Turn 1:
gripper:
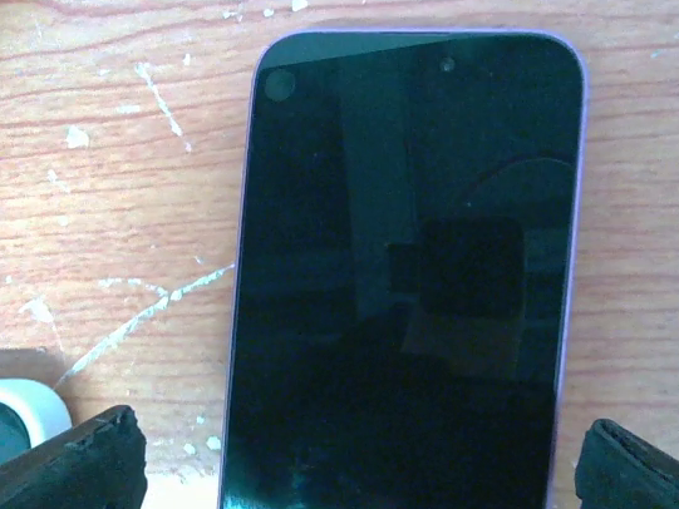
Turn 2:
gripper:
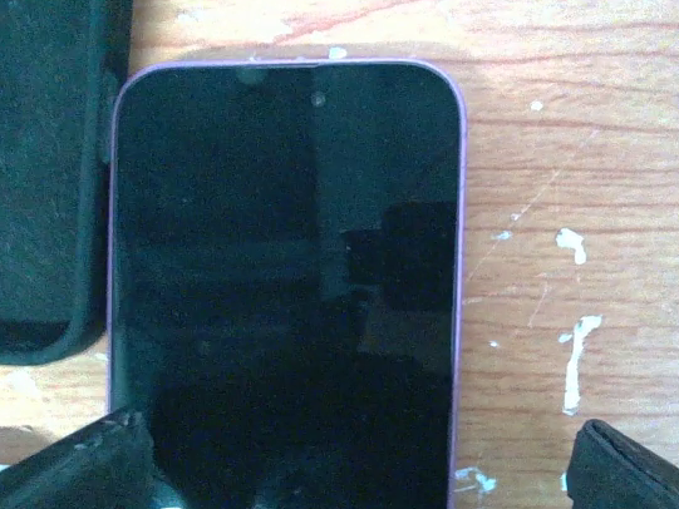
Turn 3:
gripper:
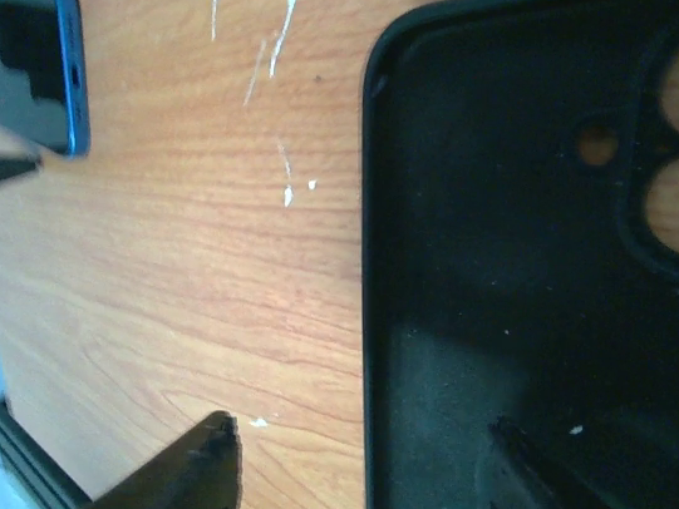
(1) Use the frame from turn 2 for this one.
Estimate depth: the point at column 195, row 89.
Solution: about 10.3 centimeters
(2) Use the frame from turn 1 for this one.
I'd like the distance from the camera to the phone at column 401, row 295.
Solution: about 10.3 centimeters
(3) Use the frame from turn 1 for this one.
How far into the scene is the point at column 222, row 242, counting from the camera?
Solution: about 12.1 centimeters
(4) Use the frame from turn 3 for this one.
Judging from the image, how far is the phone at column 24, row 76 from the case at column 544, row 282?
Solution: about 24.0 centimeters
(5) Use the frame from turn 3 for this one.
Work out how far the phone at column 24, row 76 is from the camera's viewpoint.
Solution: about 22.5 centimeters
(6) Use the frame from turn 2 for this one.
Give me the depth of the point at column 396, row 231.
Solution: about 9.7 centimeters
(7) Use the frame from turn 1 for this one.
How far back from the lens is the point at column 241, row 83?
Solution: about 12.2 centimeters
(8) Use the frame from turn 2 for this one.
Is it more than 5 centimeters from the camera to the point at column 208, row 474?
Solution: yes
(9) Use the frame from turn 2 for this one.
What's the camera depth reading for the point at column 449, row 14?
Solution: about 10.4 centimeters
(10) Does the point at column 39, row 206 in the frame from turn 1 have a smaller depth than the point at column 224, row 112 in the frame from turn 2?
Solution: no
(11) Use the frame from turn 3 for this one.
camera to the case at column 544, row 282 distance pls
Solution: about 9.0 centimeters
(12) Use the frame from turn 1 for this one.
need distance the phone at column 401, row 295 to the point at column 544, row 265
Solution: about 3.0 centimeters
